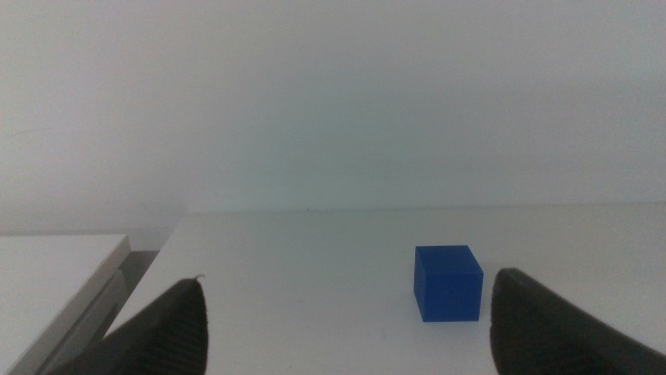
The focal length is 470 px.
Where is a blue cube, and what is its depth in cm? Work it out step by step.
Position in the image: (447, 269)
Edges: (448, 246), (448, 321)
Apparent size = 321 - 246 = 75 px
Actual size ~ 6.9 cm
Distance = focal length * actual size / apparent size = 470 * 6.9 / 75 = 43.2 cm
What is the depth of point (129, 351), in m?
0.084
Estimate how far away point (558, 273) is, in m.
0.501
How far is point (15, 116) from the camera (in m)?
0.610
